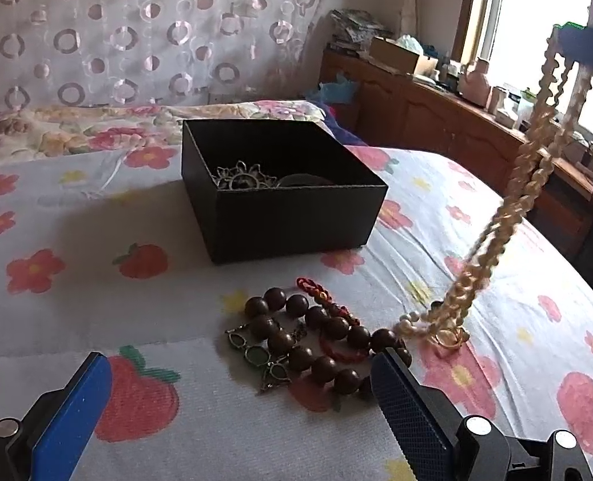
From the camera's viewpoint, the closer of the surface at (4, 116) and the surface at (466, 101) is the surface at (4, 116).
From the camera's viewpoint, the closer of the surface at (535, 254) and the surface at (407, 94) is the surface at (535, 254).
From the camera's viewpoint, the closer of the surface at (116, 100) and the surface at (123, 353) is the surface at (123, 353).
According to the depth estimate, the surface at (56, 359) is 14.6 cm from the camera.
